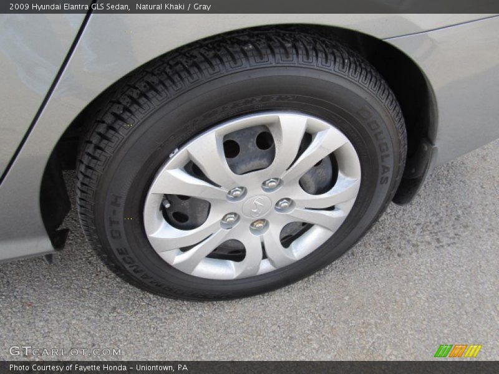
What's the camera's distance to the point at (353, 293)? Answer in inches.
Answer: 67.4
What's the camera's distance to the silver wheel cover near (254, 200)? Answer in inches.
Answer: 59.0
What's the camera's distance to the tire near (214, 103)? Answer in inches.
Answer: 52.8
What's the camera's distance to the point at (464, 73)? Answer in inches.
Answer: 56.9
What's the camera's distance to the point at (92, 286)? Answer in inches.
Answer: 67.0
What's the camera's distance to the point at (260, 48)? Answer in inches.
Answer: 52.9
